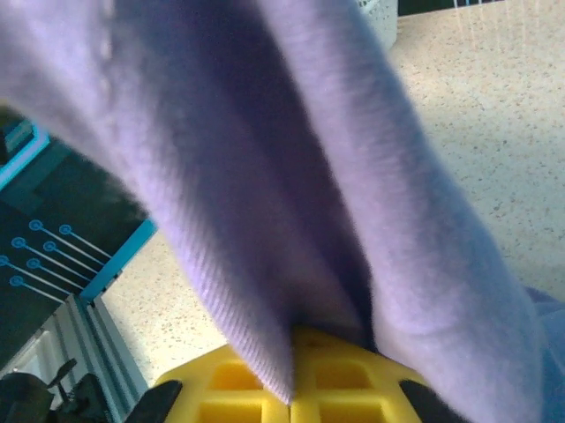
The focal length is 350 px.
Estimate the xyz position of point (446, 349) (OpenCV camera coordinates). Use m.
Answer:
(0.031, 0.025, 0.065)

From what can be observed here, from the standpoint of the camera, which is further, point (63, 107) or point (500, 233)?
point (500, 233)

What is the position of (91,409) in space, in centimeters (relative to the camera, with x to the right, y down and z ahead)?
(-23.5, 23.8, 41.7)

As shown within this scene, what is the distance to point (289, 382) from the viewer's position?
6.1cm

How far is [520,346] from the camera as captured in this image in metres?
0.067

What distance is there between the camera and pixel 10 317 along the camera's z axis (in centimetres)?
57.0

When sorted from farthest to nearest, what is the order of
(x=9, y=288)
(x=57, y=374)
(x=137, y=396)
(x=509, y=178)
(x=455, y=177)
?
(x=9, y=288)
(x=57, y=374)
(x=137, y=396)
(x=455, y=177)
(x=509, y=178)

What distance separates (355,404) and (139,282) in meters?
0.534

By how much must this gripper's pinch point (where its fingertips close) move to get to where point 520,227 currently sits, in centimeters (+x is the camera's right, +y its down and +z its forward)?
(20.1, -2.4, 19.9)

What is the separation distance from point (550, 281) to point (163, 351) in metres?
0.400

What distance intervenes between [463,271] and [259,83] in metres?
0.049

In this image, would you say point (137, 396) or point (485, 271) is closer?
point (485, 271)

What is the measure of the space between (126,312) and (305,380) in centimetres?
51.2

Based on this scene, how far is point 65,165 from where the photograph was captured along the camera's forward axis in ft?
1.838

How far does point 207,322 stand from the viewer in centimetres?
41.1

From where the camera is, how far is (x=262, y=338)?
0.061 metres

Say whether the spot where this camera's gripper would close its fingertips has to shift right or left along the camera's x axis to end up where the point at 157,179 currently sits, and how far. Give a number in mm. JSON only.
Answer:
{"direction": "left", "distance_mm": 20}

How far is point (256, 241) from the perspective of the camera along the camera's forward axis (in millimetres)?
65

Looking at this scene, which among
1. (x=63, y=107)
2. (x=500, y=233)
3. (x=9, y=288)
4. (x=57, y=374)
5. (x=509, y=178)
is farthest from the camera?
(x=9, y=288)

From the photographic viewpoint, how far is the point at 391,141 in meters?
0.054

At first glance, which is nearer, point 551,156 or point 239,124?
point 239,124

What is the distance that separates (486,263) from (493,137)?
36.3cm

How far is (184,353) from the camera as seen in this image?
39.9cm

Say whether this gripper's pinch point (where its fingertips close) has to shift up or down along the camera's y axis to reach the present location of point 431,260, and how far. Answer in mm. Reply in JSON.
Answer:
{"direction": "up", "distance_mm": 27}

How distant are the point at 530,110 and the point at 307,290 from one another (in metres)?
0.397

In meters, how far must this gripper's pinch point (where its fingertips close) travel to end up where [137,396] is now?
0.393

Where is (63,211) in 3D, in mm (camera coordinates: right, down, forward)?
(-372, -7, 577)
